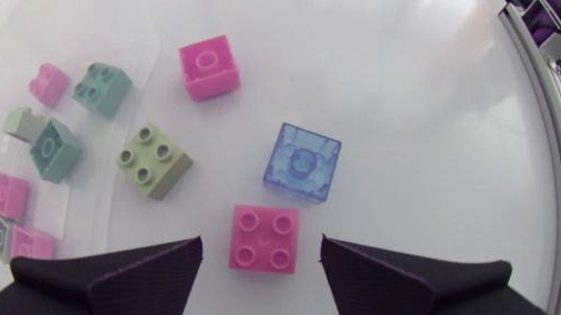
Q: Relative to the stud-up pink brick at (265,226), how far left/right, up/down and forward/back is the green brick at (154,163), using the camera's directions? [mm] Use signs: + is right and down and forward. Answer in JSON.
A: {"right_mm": -58, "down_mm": -30, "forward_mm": 8}
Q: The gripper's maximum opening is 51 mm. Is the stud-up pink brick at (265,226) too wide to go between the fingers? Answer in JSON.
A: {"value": false}
